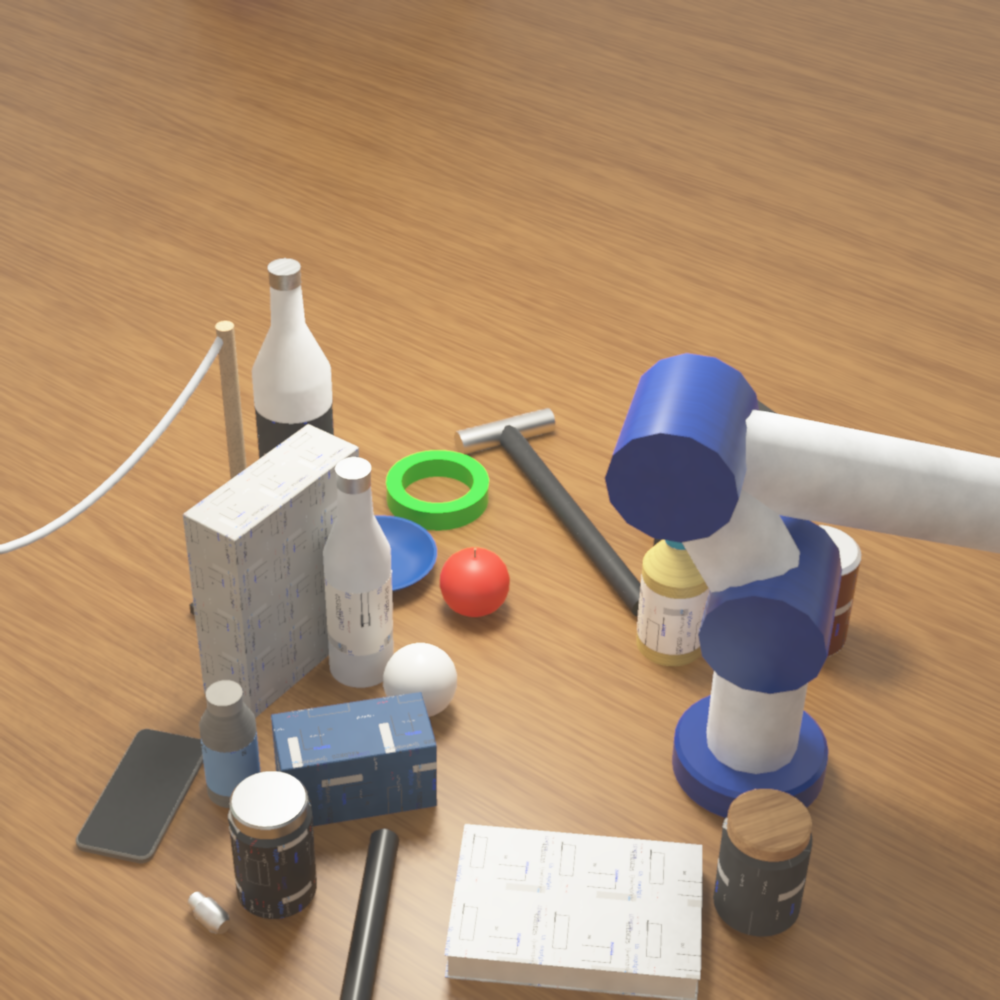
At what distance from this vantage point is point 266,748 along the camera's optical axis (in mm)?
1575

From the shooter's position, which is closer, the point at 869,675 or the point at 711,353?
the point at 869,675

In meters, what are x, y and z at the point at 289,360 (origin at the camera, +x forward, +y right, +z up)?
(1.679, -0.199, 0.132)

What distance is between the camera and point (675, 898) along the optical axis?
1.41 metres

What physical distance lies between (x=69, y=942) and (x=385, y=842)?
10.31 inches

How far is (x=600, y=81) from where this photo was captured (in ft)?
8.78

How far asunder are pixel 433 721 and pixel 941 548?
0.57 metres

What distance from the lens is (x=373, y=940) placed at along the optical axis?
138.3cm

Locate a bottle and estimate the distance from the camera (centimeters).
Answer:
(227, 741), 147.0 centimeters

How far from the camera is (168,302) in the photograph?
2.16 m

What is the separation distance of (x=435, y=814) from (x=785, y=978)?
1.065ft

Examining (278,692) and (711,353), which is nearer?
(278,692)

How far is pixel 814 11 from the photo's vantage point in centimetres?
290.0

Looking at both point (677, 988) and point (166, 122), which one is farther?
point (166, 122)

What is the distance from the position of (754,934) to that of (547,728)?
28.4 cm

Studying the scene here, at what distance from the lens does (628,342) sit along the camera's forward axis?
2.11m

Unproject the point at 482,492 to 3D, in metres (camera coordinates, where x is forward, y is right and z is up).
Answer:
(1.834, -0.018, 0.008)

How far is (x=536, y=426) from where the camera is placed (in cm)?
193.6
